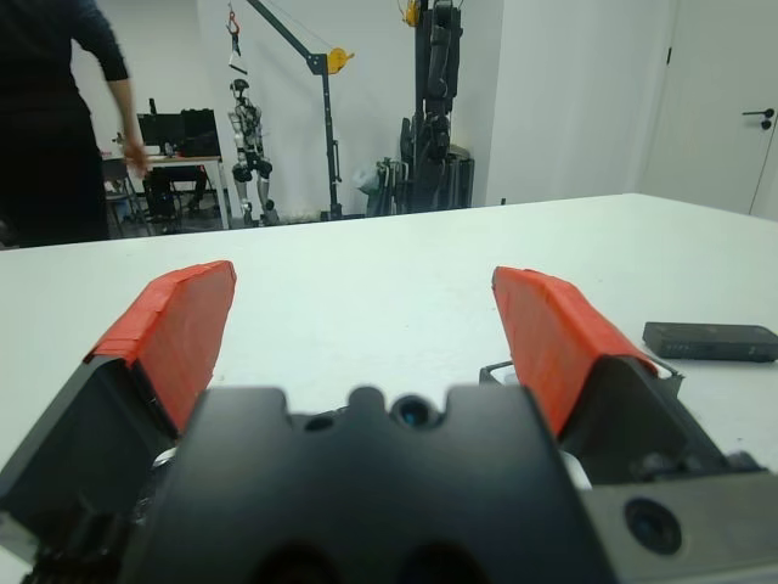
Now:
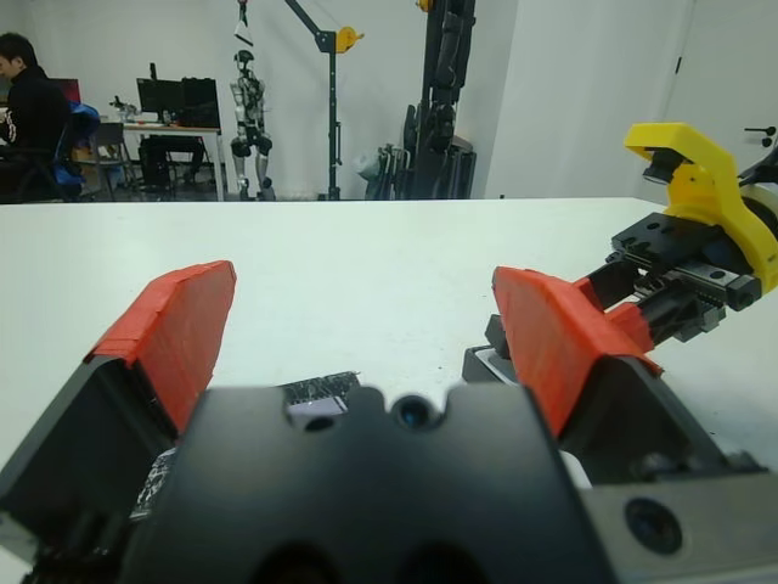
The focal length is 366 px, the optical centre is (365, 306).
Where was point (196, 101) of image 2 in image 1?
[196, 132]
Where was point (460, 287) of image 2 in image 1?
[466, 299]
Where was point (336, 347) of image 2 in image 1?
[345, 369]
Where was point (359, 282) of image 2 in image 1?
[364, 301]
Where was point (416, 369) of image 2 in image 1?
[427, 387]
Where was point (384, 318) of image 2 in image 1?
[392, 336]
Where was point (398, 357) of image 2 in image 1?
[408, 375]
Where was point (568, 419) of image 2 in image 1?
on the gripper
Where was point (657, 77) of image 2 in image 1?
[648, 70]
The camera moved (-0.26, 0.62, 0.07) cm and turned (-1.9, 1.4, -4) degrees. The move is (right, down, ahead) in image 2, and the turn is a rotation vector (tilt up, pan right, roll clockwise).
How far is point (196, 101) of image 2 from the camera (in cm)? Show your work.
Match in image 1: (196, 132)
Lens distortion: small
Without the rotation = (196, 132) rotated by (1.9, -1.4, 4) degrees = (195, 103)
Parallax in y = 103 - 101 = 2 px, too small to triangulate
Depth by eye ≈ 307.8 cm
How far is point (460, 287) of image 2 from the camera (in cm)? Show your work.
Match in image 1: (466, 299)
Lens distortion: small
Without the rotation = (466, 299) rotated by (1.9, -1.4, 4) degrees = (457, 294)
Parallax in y = 294 - 287 = 7 px, too small to triangulate
Depth by eye ≈ 37.8 cm
